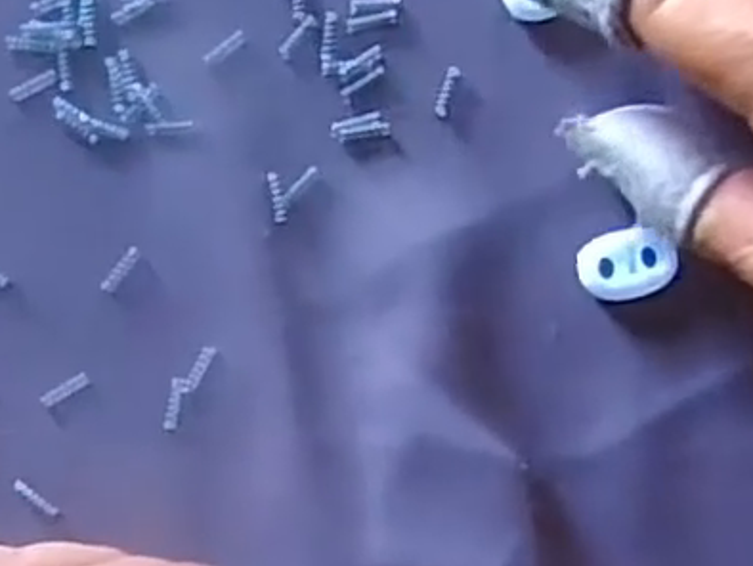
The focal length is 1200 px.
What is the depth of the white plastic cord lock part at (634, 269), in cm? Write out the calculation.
Opposite edges: (576, 264), (680, 264)
Real size ~ 2.4 cm
Size in the image = 680 - 576 = 104 px
Depth = focal length * real size / size in the image = 1200 * 2.4 / 104 = 27.7 cm
